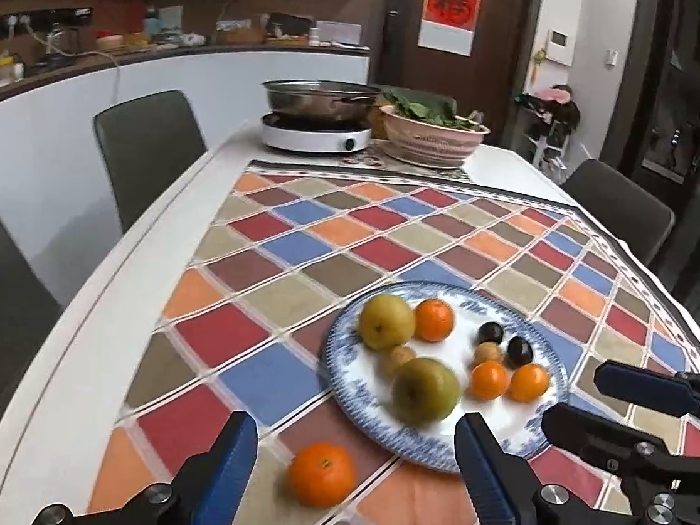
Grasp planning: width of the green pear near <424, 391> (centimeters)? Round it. 5 cm.
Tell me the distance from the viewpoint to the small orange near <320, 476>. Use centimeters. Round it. 21 cm.
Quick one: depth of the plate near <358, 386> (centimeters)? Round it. 29 cm.
